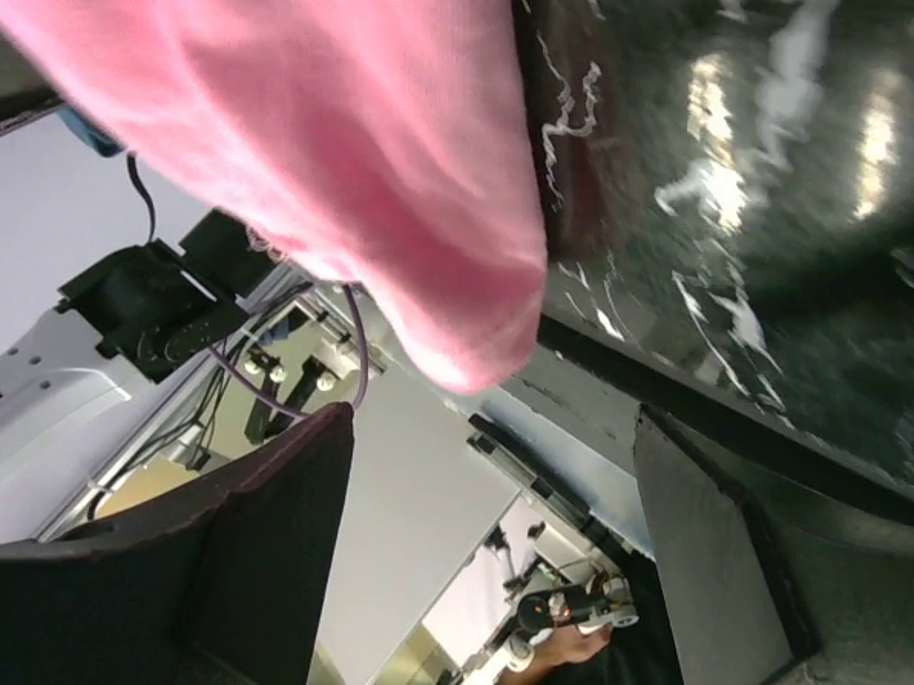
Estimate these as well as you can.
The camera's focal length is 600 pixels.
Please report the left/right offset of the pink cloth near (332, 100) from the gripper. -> Left by 0.027 meters.
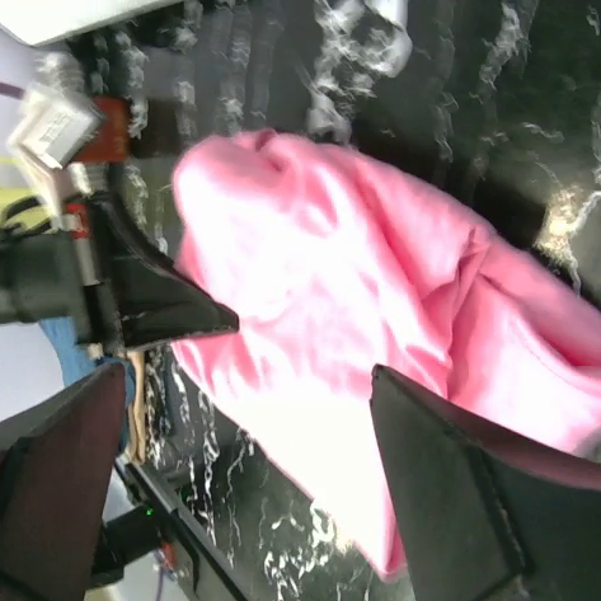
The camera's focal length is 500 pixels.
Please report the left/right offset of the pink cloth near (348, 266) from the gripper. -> Right by 0.047 meters.
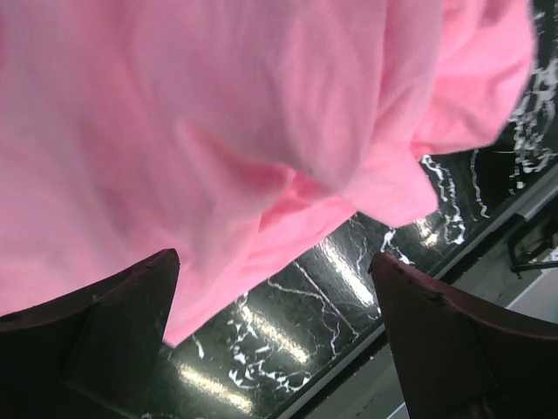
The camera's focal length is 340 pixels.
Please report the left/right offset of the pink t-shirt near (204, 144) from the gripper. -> Left by 0.036 meters.
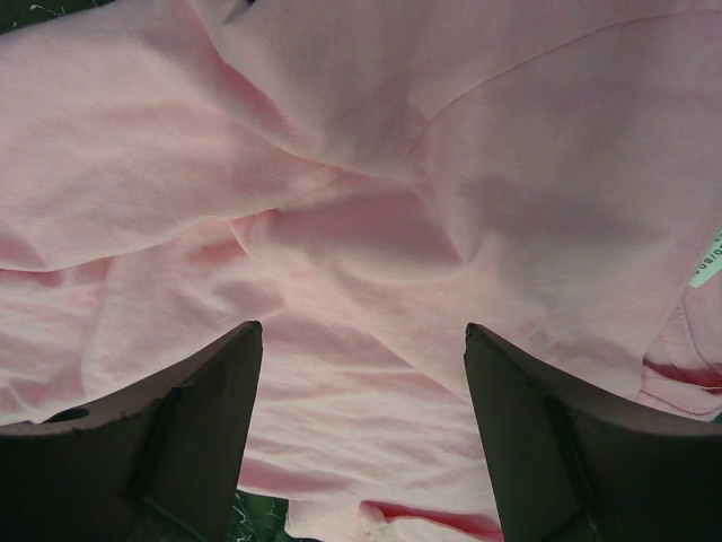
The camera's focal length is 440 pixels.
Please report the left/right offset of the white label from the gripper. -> Right by 0.132 meters.
